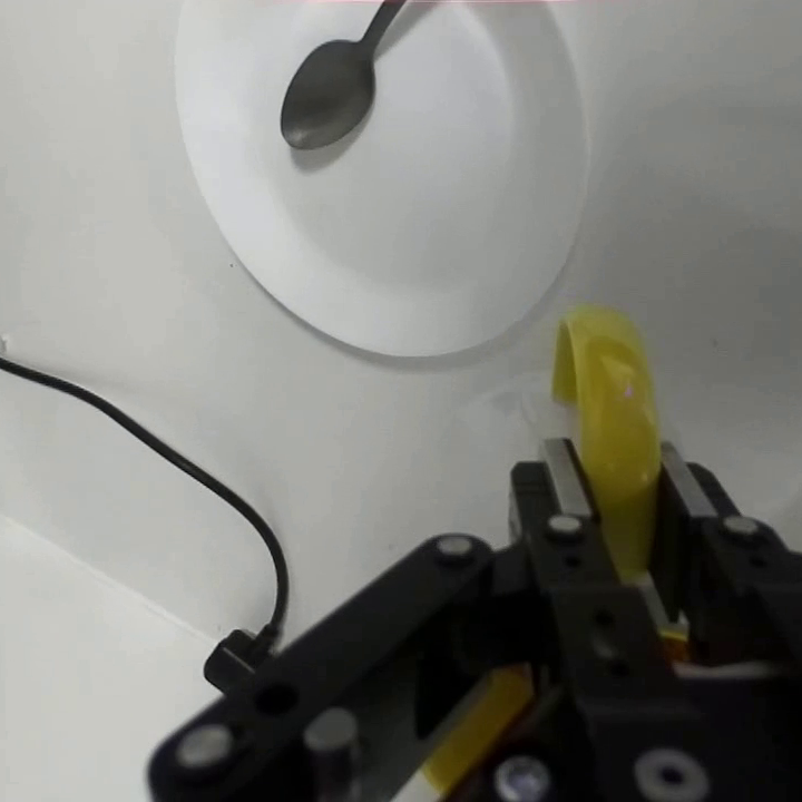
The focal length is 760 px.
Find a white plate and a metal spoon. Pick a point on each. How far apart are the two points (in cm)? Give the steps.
White plate: at (402, 230), depth ≈ 33.5 cm
Metal spoon: at (332, 85), depth ≈ 30.4 cm
Offset in the image plane ≈ 5.7 cm
Depth offset = 33.5 - 30.4 = 3.1 cm
Straight-line distance = sqrt(offset in the image plane^2 + depth offset^2) = sqrt(5.7^2 + 3.1^2) = 6.5 cm
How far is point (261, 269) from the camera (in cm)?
36.7
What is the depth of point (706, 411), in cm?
32.4
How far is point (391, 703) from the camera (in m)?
0.101
